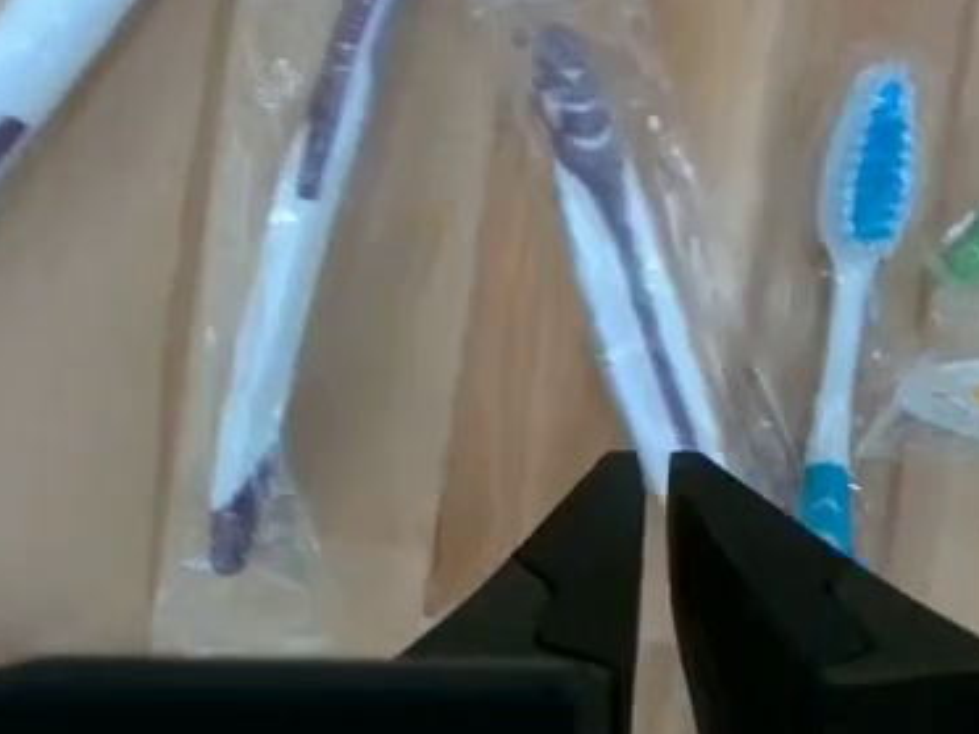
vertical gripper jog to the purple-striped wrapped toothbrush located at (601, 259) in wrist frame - up: 19 mm
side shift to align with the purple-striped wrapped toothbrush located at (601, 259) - left: 6 mm
